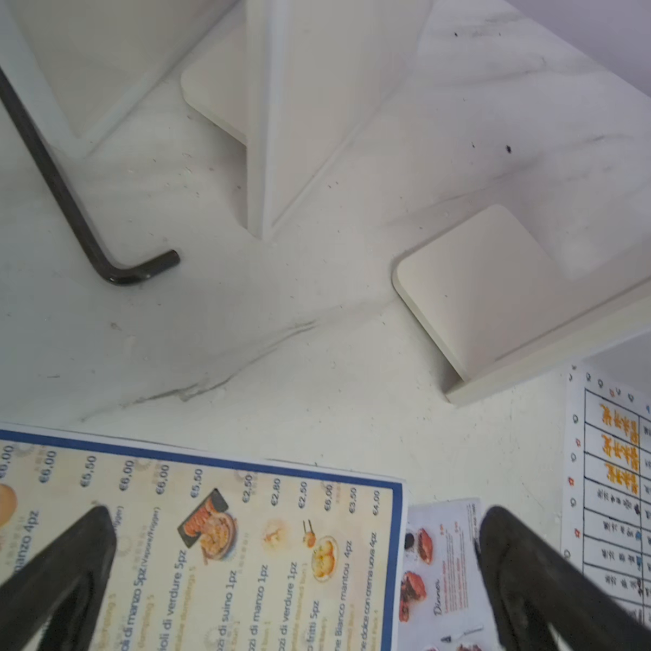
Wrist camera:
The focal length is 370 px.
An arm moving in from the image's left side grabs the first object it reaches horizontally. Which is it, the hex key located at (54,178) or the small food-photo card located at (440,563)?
the hex key

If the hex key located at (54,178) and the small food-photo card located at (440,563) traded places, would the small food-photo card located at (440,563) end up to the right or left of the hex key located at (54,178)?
left

